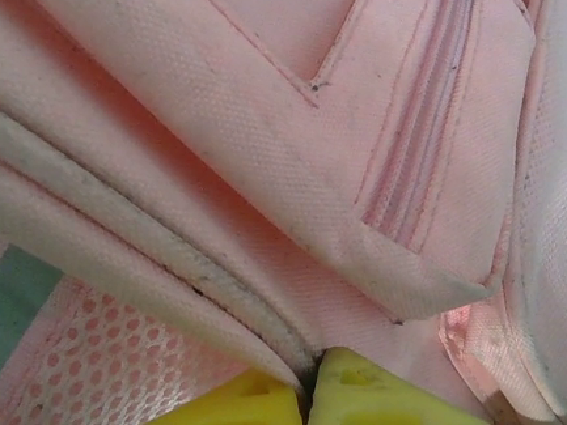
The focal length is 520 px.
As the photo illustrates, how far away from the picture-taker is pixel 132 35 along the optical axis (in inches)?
2.75

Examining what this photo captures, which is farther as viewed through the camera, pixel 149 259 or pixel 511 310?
pixel 511 310

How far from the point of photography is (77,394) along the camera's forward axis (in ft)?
0.297

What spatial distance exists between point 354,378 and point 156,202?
4.1cm

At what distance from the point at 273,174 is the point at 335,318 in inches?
1.45

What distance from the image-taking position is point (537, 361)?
12.8 cm

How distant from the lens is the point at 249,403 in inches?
2.95

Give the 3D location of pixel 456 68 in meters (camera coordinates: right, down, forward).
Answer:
(0.042, -0.035, 0.123)

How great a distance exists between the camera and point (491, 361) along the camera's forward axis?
13.3 cm

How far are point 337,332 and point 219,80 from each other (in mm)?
55

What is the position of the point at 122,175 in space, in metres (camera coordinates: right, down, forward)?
(-0.023, -0.005, 0.074)

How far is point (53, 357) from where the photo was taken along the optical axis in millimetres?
88

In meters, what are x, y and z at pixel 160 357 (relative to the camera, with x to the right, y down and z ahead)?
(-0.022, 0.026, 0.095)

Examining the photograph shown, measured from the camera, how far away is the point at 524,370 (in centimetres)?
13.0

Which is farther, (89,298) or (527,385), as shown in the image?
(527,385)

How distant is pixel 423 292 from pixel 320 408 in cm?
3.9

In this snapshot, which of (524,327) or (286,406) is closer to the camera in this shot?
(286,406)

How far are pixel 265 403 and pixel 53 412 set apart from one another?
0.128 ft

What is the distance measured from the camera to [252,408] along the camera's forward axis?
0.074 metres

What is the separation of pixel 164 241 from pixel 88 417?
0.038m

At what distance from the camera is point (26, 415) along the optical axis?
86 millimetres

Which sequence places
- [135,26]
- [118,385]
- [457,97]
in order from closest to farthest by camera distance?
[135,26] < [118,385] < [457,97]

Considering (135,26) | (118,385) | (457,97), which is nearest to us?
(135,26)
